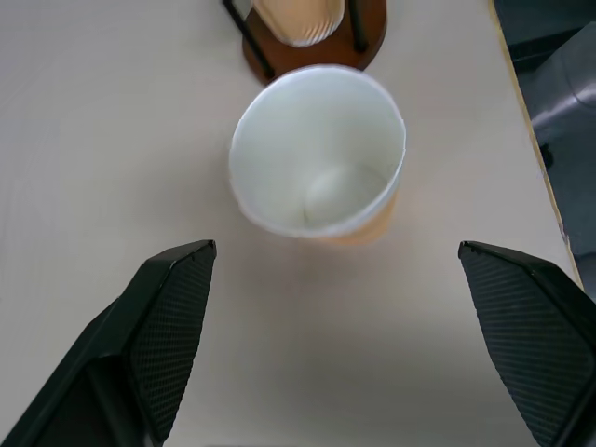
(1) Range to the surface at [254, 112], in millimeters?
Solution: Approximately 160 mm.
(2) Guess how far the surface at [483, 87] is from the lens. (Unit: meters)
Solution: Depth: 0.220 m.
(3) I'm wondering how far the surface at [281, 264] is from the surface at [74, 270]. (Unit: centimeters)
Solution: Around 16.7 cm.
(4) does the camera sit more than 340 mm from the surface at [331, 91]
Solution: nope
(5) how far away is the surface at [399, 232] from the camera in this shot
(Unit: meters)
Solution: 0.214 m from the camera.
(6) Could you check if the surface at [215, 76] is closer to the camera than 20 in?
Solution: yep
